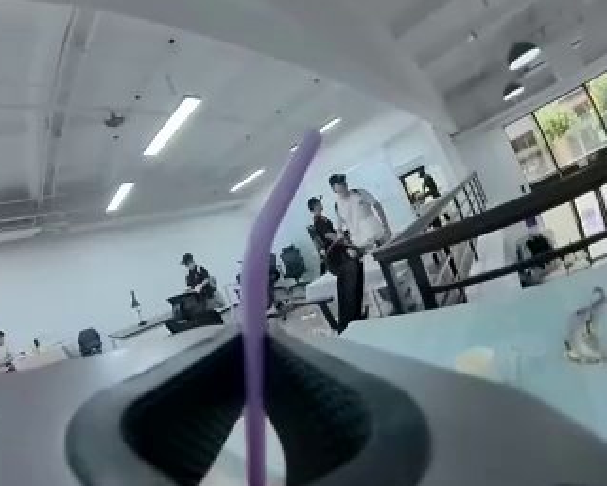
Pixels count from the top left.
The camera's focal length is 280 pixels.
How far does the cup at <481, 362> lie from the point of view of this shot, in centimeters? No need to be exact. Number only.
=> 51
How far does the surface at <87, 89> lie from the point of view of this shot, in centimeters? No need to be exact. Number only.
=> 241
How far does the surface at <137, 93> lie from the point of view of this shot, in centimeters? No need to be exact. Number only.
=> 294
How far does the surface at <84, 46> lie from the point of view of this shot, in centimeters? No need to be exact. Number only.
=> 169
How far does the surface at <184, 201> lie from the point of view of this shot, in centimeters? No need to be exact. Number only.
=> 590
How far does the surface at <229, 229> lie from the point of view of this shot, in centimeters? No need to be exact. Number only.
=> 659
